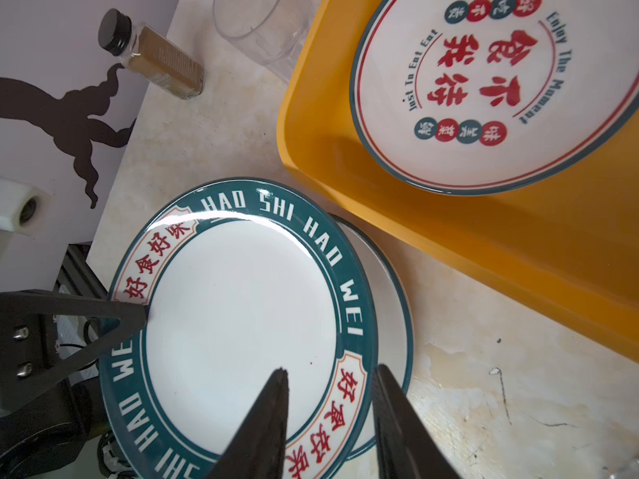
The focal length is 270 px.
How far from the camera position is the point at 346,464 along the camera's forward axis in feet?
0.80

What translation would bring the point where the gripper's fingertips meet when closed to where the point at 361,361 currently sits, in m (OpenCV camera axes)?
(0.022, 0.020, 0.063)

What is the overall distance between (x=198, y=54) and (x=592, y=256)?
1.612 feet

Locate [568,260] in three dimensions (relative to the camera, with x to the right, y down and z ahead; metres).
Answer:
(0.167, 0.013, 0.174)

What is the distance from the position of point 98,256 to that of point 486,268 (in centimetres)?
57.1

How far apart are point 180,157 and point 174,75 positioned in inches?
3.88

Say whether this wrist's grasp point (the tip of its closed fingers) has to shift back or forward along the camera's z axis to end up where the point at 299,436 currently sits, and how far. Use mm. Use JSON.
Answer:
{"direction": "forward", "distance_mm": 79}

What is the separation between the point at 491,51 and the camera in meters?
0.19

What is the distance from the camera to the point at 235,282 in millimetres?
208

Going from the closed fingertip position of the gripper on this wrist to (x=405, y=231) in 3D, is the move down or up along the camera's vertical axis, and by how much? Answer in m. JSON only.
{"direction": "up", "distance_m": 0.051}

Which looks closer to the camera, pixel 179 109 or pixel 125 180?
pixel 179 109

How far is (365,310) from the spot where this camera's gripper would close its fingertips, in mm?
67

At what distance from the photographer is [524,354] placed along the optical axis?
0.19m

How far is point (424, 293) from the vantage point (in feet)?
0.72

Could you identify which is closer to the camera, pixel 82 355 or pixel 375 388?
pixel 375 388

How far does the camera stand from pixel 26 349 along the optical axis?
0.18 meters

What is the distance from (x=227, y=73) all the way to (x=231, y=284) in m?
0.28

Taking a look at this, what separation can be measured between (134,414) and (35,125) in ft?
1.54

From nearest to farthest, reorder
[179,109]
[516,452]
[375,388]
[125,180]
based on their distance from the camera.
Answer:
1. [375,388]
2. [516,452]
3. [179,109]
4. [125,180]

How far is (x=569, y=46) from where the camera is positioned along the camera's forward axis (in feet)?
0.56

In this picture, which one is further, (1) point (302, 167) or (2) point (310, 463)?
(1) point (302, 167)

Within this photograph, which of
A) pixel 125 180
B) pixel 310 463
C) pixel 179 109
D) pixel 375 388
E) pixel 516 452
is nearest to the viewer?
pixel 375 388

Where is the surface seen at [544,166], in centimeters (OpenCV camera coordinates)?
(14.1, -4.3, 16.0)

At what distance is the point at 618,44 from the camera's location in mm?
150

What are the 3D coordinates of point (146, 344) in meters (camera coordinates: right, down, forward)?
(-0.131, 0.074, 0.214)

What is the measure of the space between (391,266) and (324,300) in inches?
2.39

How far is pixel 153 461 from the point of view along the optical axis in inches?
7.36
